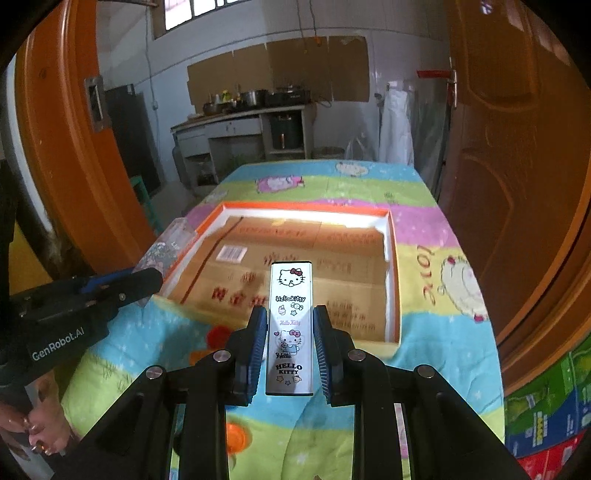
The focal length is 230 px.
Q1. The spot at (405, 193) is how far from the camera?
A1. 442 mm.

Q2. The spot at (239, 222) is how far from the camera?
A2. 403 mm.

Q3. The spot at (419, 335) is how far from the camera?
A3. 206 mm.

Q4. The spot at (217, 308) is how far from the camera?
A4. 266 mm.

